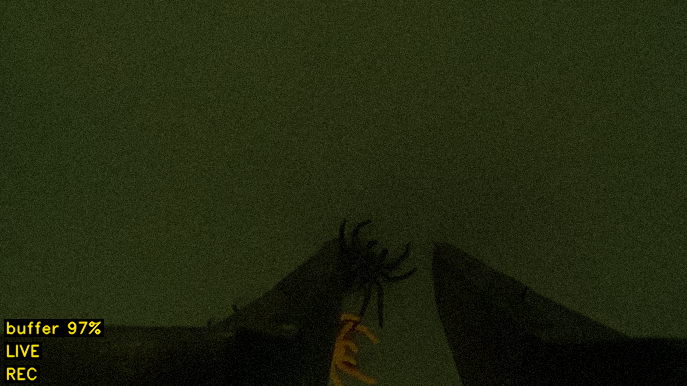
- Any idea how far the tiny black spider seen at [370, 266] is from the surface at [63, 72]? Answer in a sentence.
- From the tiny black spider seen at [370, 266] to the surface at [63, 72] it is 0.131 meters.
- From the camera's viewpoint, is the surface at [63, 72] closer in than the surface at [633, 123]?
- No
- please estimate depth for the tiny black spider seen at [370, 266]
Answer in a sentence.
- The distance between the lens and the tiny black spider seen at [370, 266] is 0.115 meters.
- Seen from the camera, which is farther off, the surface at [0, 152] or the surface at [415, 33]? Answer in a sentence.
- When the surface at [0, 152] and the surface at [415, 33] are compared by camera distance, the farther is the surface at [0, 152].
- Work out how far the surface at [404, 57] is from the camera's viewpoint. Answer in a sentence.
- The estimated depth of the surface at [404, 57] from the camera is 0.108 meters.
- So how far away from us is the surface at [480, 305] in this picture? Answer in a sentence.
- The z-distance from the camera to the surface at [480, 305] is 0.072 meters.
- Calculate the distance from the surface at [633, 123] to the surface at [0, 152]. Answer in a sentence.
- The surface at [633, 123] and the surface at [0, 152] are 0.219 meters apart.
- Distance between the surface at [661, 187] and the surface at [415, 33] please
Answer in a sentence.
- A string stretched from the surface at [661, 187] to the surface at [415, 33] would measure 0.086 meters.
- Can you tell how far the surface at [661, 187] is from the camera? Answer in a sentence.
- Looking through the camera, the surface at [661, 187] is about 0.101 meters away.
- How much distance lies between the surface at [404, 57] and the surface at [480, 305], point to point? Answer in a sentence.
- A straight line from the surface at [404, 57] to the surface at [480, 305] would be 0.076 meters long.
